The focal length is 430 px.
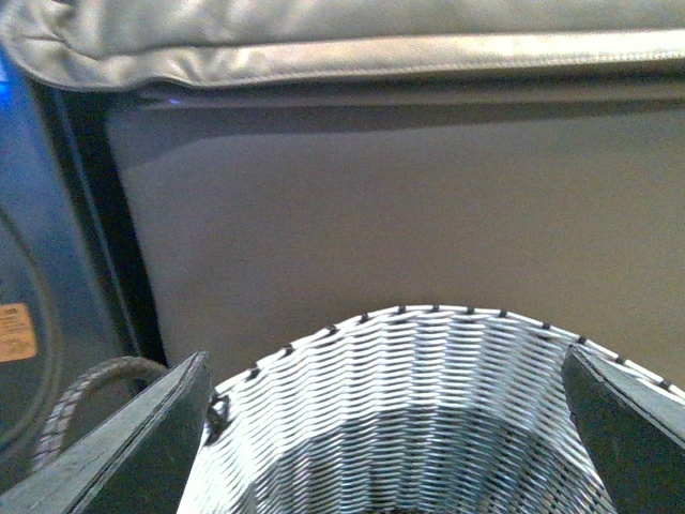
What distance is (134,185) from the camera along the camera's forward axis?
333 millimetres

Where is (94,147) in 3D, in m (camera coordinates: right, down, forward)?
(-0.183, -0.085, 0.312)

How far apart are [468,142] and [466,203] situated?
0.168 feet

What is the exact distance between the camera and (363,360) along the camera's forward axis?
397 mm

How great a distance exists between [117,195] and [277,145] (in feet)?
0.45

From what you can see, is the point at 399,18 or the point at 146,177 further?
the point at 146,177

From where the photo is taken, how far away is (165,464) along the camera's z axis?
0.257 feet

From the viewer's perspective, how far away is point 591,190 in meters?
0.35

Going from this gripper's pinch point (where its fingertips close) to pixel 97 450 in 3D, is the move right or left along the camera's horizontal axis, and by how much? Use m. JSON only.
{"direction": "left", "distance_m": 0.047}

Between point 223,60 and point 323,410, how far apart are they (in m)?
0.30

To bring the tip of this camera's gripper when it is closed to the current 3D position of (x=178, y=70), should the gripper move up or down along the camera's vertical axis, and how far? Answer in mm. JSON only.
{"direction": "up", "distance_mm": 142}

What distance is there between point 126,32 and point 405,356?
339mm

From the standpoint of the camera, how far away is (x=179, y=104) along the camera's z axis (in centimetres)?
28.6

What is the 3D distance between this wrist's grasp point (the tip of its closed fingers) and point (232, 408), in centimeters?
24.9

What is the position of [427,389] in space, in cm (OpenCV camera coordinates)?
(8.6, 12.9, 43.2)

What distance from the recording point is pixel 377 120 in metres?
0.32

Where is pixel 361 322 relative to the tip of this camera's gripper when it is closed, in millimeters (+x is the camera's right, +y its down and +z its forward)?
(9, 32, 286)

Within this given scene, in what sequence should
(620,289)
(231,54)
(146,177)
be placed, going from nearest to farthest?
(231,54)
(146,177)
(620,289)

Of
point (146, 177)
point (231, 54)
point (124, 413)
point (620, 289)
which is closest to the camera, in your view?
point (124, 413)

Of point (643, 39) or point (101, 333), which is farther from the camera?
point (101, 333)

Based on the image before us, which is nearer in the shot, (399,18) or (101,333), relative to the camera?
(399,18)

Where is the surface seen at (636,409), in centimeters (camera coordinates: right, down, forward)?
(5.5, 2.8, 8.0)

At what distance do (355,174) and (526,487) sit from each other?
0.37 metres

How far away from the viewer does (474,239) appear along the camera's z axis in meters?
0.37

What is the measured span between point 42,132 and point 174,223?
0.11m

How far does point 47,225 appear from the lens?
0.32 meters

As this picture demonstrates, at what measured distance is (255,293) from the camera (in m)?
0.39
